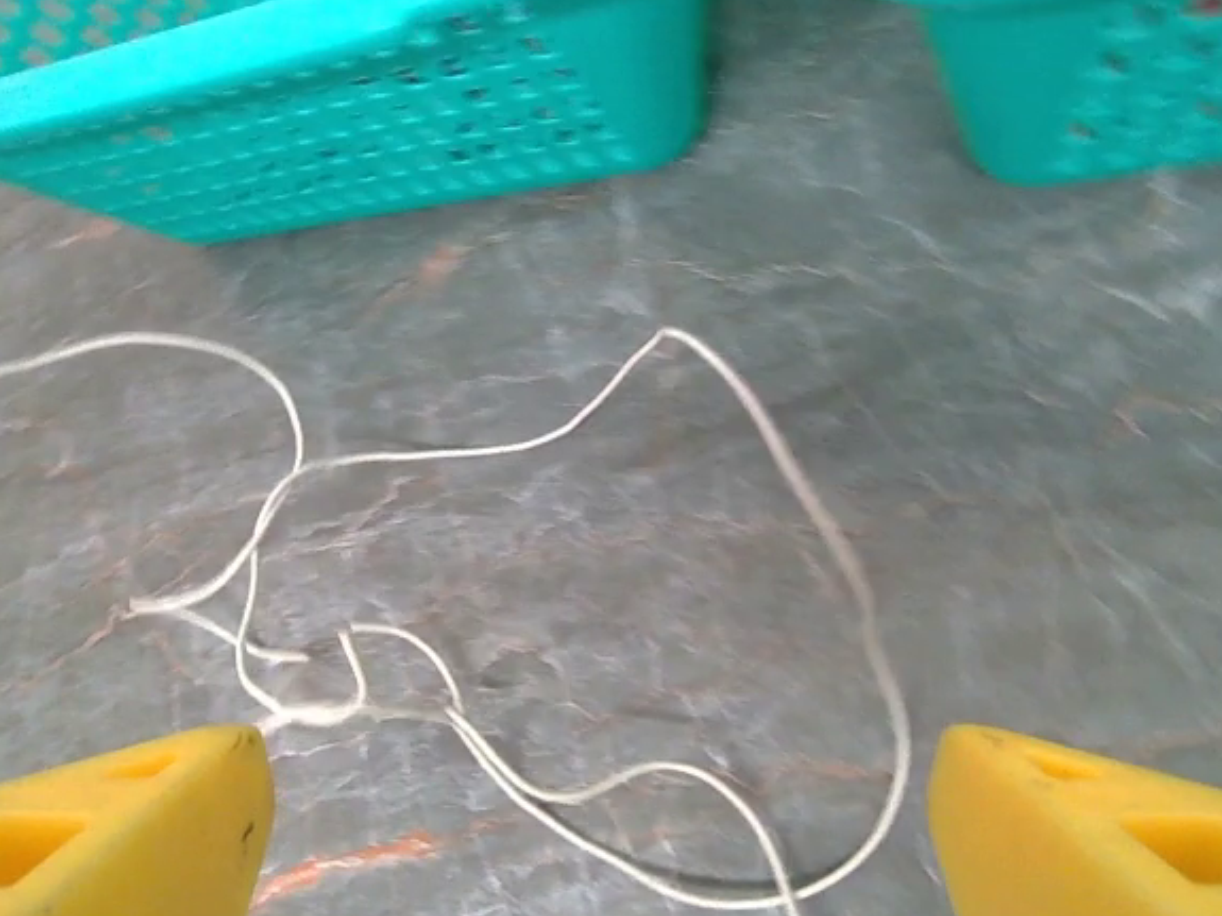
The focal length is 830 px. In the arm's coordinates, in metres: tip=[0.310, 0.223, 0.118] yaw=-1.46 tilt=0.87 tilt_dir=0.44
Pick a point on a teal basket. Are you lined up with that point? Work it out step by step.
Teal basket: pixel (355, 98)
Where the gripper would land if it went straight down: (768, 760)
Gap right in the picture ≈ -0.072 m
Gap up in the picture ≈ 0.145 m
Picture right, in the arm's axes = (cos(yaw), sin(yaw)) = (cos(-1.46), sin(-1.46)) = (0.111, -0.994)
Picture up, in the arm's axes = (-sin(yaw), cos(yaw)) = (0.994, 0.111)
Move = gap right · picture right + gap up · picture up = -0.072 · (0.111, -0.994) + 0.145 · (0.994, 0.111) = (0.136, 0.088) m
Target = tip + move = (0.310, 0.223) + (0.136, 0.088) = (0.446, 0.311) m
Distance to move = √(0.136² + 0.088²) = 0.162 m
Lined up (within 0.02 m)? 0.162 ≥ 0.02, so no
